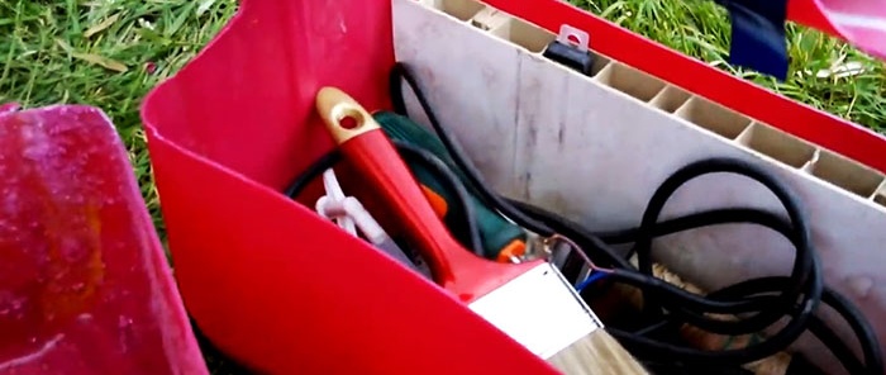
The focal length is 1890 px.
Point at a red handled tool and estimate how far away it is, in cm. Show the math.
Location: (446, 257)
Edge pixels: (317, 108), (567, 346)
Apparent span = √((567 − 317)² + (346 − 108)²) = 345 px
True span ≈ 20.0 cm
Depth = focal length × true span ÷ apparent span = 1890 × 20.0 ÷ 345 = 109.6 cm
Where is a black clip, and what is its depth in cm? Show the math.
Location: (571, 50)
Edge pixels: (557, 38), (592, 67)
Apparent span = √((592 − 557)² + (67 − 38)²) = 45 px
True span ≈ 2.8 cm
Depth = focal length × true span ÷ apparent span = 1890 × 2.8 ÷ 45 = 117.6 cm
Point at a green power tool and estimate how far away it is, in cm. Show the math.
Location: (443, 200)
Edge pixels: (382, 112), (511, 257)
Apparent span = √((511 − 382)² + (257 − 112)²) = 194 px
True span ≈ 11.9 cm
Depth = focal length × true span ÷ apparent span = 1890 × 11.9 ÷ 194 = 115.9 cm
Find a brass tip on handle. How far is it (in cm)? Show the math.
Location: (343, 114)
Edge pixels: (317, 93), (365, 132)
Apparent span = √((365 − 317)² + (132 − 93)²) = 62 px
True span ≈ 3.8 cm
Depth = focal length × true span ÷ apparent span = 1890 × 3.8 ÷ 62 = 115.8 cm
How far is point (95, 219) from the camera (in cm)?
106.4
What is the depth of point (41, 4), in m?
1.51
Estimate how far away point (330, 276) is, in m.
1.02
